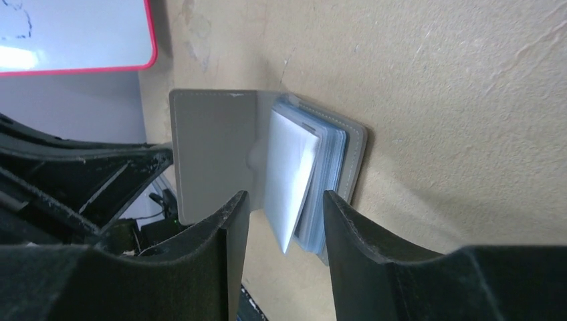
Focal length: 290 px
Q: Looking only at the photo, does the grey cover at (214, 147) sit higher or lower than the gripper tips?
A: higher
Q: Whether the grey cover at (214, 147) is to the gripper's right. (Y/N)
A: N
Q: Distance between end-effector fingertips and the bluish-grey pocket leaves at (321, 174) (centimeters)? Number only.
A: 3.7
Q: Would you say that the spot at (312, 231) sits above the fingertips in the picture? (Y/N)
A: N
